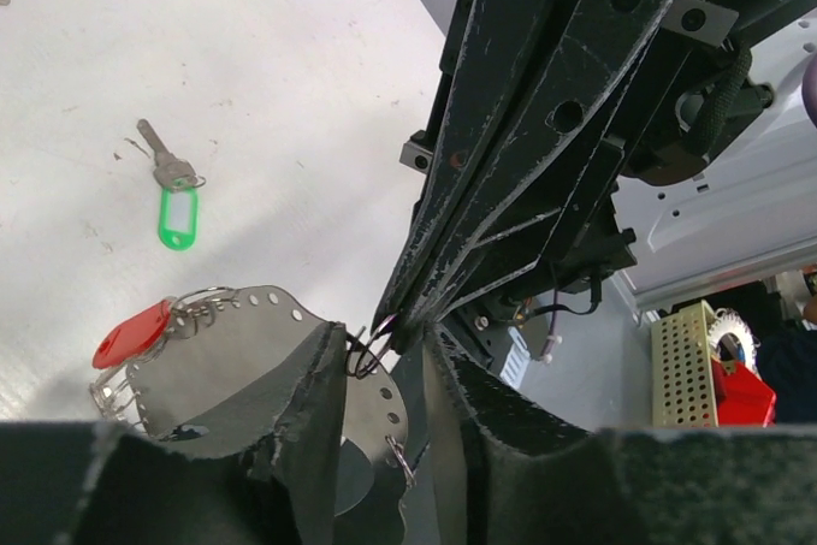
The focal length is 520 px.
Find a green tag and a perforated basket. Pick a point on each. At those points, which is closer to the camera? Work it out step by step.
Green tag: pixel (178, 206), depth: about 33.0 cm
Perforated basket: pixel (681, 360), depth: about 72.2 cm
Compare the depths: 33.0 < 72.2
Closer to the camera: green tag
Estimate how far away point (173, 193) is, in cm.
33.0
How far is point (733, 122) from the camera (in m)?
0.276
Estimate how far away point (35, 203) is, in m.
0.273
